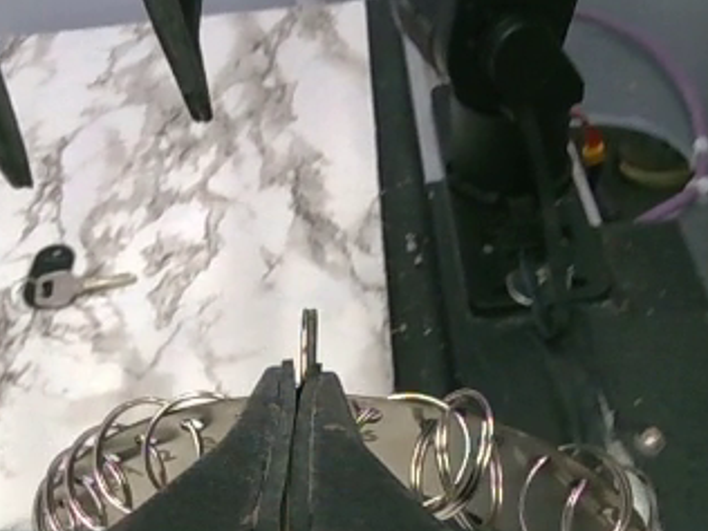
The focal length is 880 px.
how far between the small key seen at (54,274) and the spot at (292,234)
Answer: Close to 13.1cm.
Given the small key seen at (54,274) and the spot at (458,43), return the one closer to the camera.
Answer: It looks like the spot at (458,43) is nearer.
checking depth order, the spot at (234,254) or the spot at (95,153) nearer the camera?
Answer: The spot at (234,254) is the nearer one.
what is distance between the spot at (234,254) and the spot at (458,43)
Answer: Roughly 16.9cm.
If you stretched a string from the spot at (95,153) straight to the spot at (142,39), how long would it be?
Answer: roughly 14.5cm
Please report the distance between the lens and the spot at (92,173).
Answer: It's about 54.6cm away.
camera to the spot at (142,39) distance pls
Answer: The spot at (142,39) sits about 66.7cm away.
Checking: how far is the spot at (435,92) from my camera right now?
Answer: Close to 56.5cm.
